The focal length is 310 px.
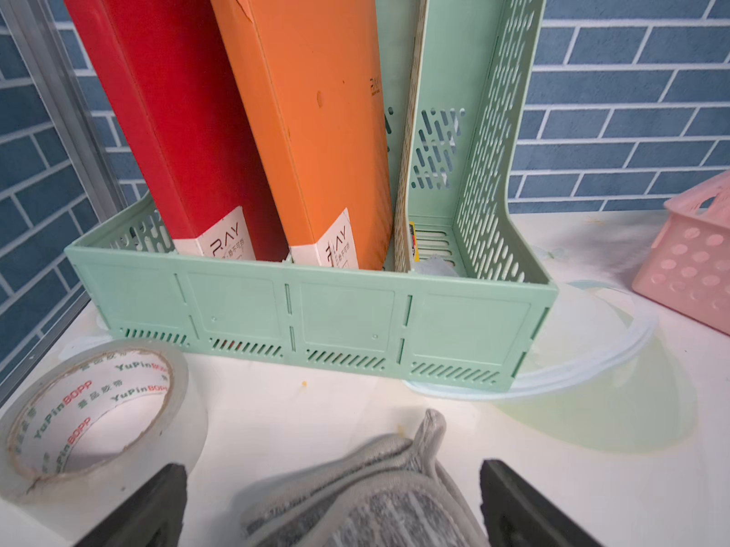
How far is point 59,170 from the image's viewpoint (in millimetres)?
331

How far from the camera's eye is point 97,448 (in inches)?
6.65

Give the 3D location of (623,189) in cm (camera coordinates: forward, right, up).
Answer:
(53.7, 40.8, 12.4)

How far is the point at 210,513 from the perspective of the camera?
15.0cm

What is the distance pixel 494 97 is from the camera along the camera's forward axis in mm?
319

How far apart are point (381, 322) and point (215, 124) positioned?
0.16 m

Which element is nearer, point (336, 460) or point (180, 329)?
point (336, 460)

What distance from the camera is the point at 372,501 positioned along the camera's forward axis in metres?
0.15

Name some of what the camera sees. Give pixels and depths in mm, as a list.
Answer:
- grey cloth (369, 502): 151 mm
- green file rack (331, 312): 204 mm
- tape roll (94, 416): 181 mm

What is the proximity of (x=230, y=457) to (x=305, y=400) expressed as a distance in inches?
2.22

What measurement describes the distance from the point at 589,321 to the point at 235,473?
0.31 m

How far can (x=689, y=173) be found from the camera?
0.55m

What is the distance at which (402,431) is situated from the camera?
0.646 ft

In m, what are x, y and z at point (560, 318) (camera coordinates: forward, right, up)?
(0.295, 0.174, -0.039)

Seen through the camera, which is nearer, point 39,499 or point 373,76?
point 39,499

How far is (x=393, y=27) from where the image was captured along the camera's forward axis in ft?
1.05

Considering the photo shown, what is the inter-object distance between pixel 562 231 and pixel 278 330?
39.9cm

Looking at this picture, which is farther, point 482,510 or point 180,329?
point 180,329
